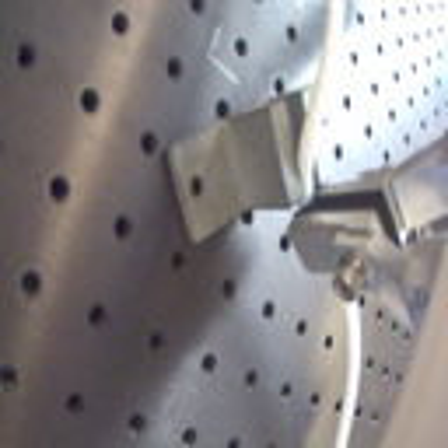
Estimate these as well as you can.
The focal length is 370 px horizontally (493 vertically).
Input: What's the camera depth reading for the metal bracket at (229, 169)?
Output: Approx. 144 mm.
